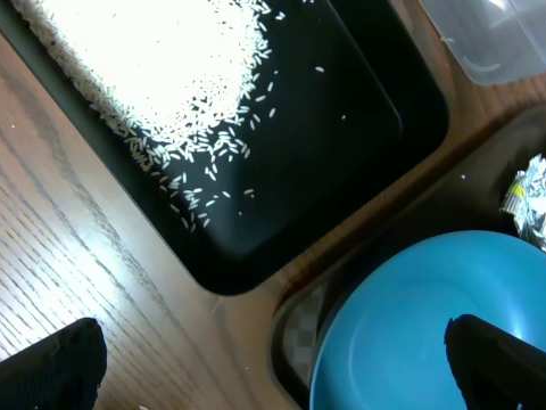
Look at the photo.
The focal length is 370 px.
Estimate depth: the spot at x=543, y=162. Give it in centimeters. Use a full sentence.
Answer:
The spot at x=543, y=162 appears at a camera distance of 25.9 centimeters.
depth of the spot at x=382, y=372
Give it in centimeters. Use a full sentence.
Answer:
Seen from the camera, the spot at x=382, y=372 lies at a depth of 27.5 centimeters.
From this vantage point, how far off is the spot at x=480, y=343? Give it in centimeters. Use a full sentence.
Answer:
From the look of it, the spot at x=480, y=343 is 8.0 centimeters from the camera.
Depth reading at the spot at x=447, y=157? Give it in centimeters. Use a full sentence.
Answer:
The distance between the lens and the spot at x=447, y=157 is 27.5 centimeters.
